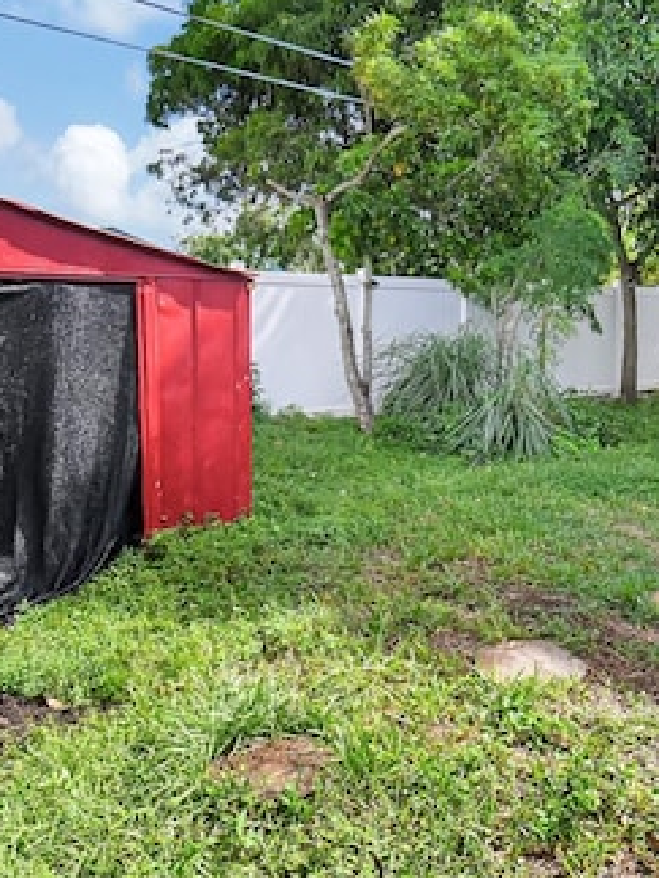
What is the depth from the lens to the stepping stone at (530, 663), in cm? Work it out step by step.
Opposite edges: (472, 661), (586, 663)
Actual size parallel to the image plane ≈ 39.1 cm
Apparent size = √((586 − 472)² + (663 − 661)²) = 114 px
Focal length ≈ 960 px
Depth = focal length × actual size ÷ apparent size = 960 × 39.1 ÷ 114 = 329.3 cm
